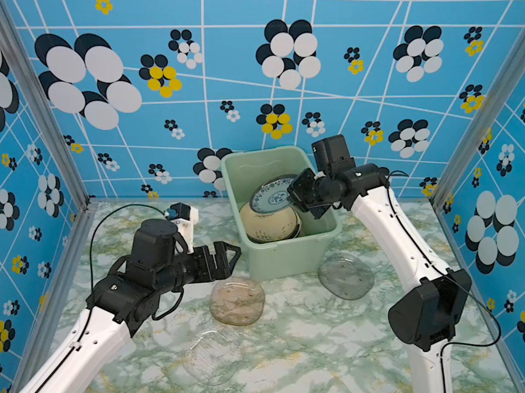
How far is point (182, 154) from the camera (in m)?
1.13
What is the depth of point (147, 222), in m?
0.58
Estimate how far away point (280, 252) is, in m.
0.89
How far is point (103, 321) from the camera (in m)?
0.49
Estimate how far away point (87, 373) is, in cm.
46.3
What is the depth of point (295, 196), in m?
0.81
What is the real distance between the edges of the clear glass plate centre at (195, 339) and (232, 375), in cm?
12.4
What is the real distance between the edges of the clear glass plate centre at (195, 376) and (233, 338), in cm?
12.4
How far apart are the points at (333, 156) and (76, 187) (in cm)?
86.2
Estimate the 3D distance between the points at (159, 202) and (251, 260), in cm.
43.3
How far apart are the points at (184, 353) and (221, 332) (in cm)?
10.1
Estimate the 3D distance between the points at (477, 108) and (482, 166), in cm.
15.9
